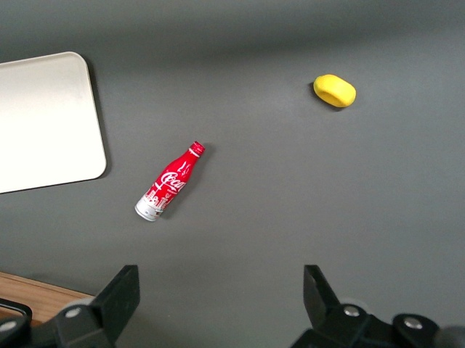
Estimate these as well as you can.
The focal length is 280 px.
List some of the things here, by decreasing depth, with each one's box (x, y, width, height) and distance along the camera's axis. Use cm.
white tray: [0, 52, 106, 141], 59.2 cm
red coca-cola bottle: [135, 141, 70, 80], 55.1 cm
yellow lemon: [313, 75, 43, 32], 53.0 cm

